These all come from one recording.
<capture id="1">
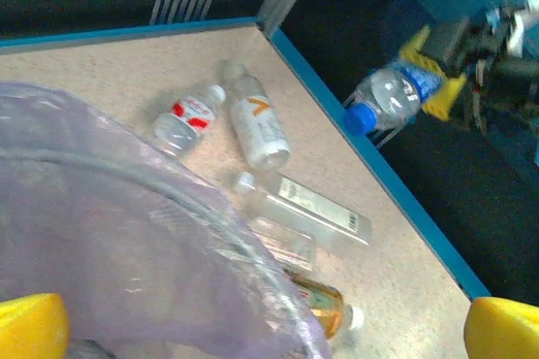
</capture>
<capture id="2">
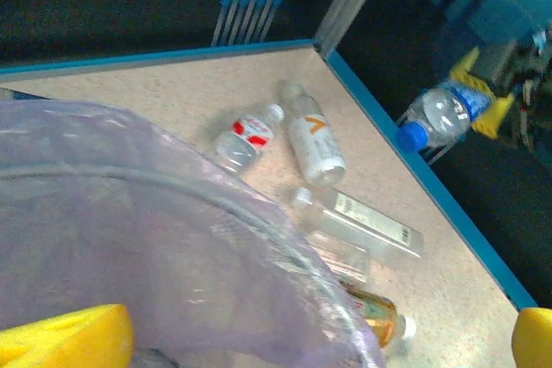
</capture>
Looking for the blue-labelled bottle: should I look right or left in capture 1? right
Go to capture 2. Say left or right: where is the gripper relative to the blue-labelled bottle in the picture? left
